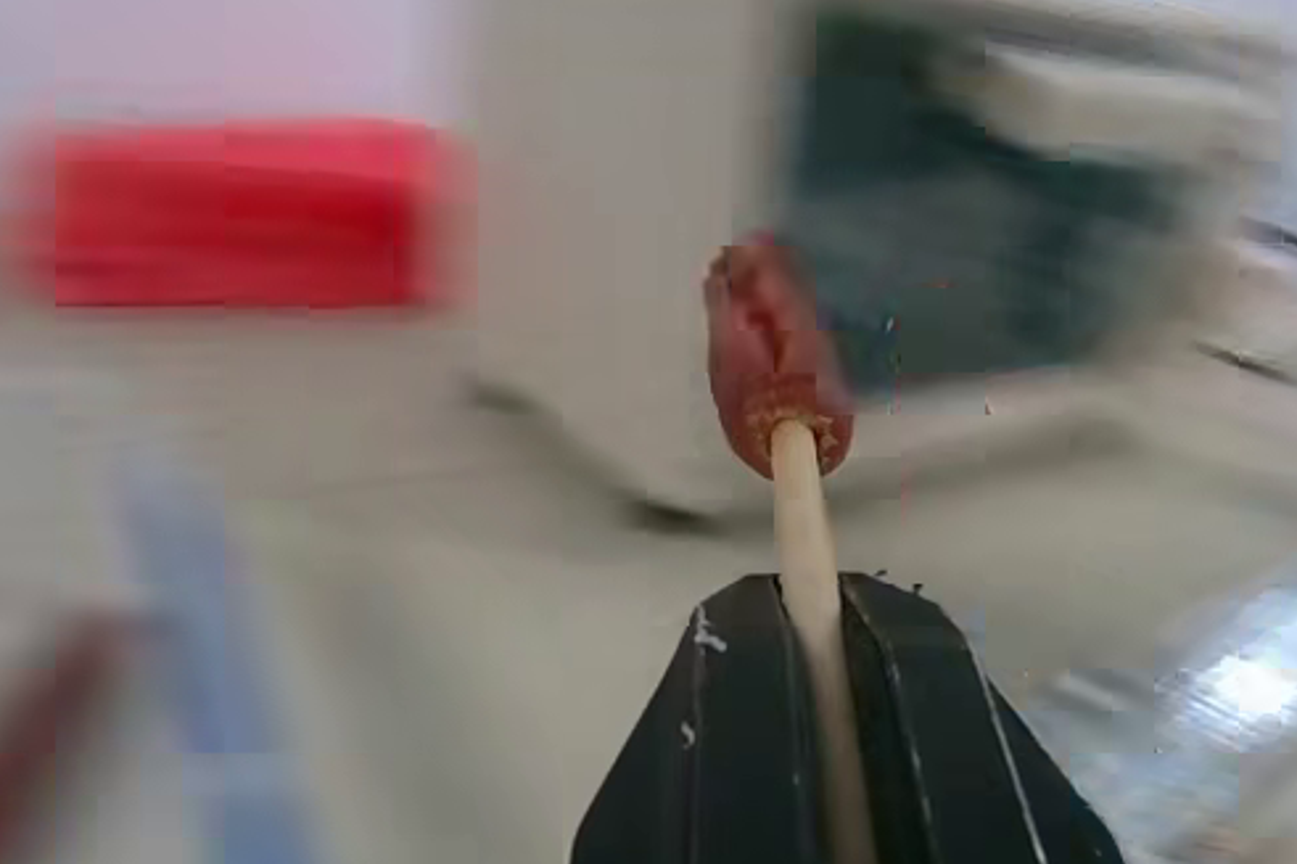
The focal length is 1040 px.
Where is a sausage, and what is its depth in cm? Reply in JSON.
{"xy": [775, 360], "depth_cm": 13.5}
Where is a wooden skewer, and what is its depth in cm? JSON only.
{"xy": [817, 675], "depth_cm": 8.4}
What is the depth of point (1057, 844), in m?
0.064
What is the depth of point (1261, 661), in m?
0.316
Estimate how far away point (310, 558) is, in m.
0.309
